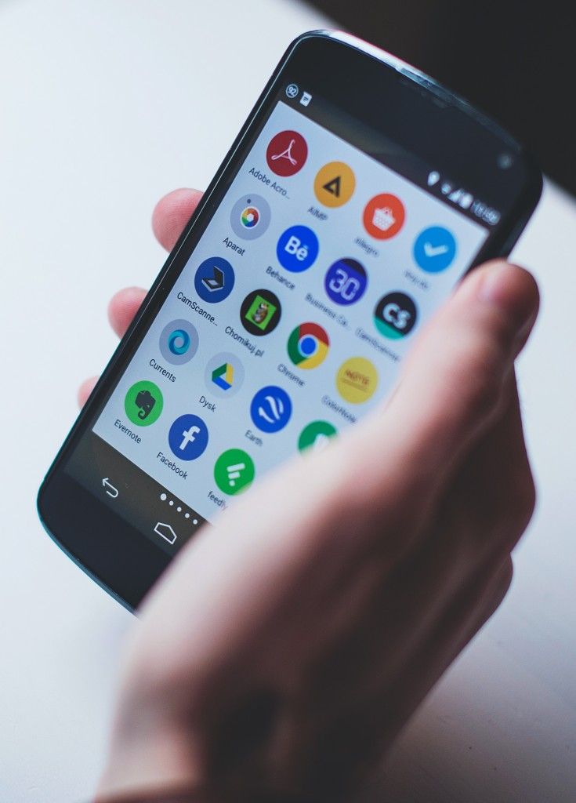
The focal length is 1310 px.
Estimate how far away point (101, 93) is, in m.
0.386
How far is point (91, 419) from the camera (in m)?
0.310
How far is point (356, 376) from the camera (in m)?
0.285
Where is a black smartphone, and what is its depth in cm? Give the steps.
Location: (283, 300)
Opposite edges: (78, 561), (447, 92)
Size in the image = sqrt((447 - 78)^2 + (561 - 92)^2) = 597 px
Physical size ≈ 13.4 cm
Depth = focal length * physical size / size in the image = 1310 * 13.4 / 597 = 29.4 cm
